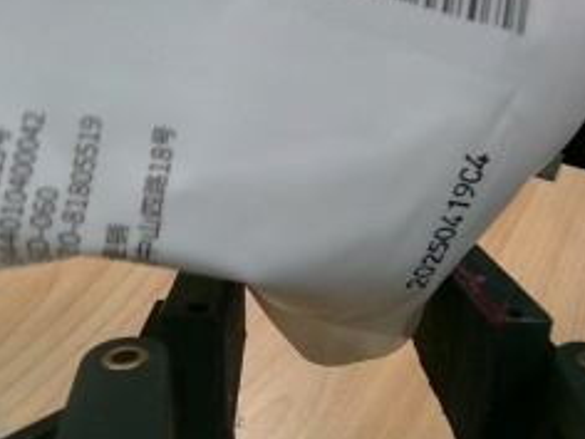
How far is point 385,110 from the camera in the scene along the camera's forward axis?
0.201 ft

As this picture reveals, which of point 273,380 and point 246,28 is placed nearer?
point 246,28

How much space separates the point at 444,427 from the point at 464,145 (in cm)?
15.3

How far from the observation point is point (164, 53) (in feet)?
0.217

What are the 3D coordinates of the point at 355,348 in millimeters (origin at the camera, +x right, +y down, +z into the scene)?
(10, 20, 83)

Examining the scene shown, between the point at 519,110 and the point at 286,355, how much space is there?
0.542ft

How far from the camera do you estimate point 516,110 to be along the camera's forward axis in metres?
0.064

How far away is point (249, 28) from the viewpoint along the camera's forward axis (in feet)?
0.223

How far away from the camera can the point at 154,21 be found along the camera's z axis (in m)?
0.066

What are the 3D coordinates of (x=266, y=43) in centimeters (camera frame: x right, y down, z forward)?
(-0.3, -2.2, 6.9)

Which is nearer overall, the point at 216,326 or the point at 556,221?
the point at 216,326

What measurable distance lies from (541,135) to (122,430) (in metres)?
0.058

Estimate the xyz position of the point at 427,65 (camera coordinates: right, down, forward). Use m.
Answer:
(0.015, -0.017, 0.061)

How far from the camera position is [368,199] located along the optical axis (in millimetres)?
63

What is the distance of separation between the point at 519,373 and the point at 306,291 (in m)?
0.032

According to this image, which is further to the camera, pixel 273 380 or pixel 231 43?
pixel 273 380

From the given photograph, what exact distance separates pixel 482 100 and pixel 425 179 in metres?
0.011

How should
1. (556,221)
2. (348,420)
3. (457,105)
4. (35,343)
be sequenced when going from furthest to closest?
(556,221)
(35,343)
(348,420)
(457,105)

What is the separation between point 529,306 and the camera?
0.075m

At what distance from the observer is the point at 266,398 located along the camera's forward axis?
194 mm

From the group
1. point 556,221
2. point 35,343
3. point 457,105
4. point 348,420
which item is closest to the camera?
point 457,105

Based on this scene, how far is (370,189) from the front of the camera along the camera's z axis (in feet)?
0.206

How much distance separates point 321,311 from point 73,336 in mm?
172
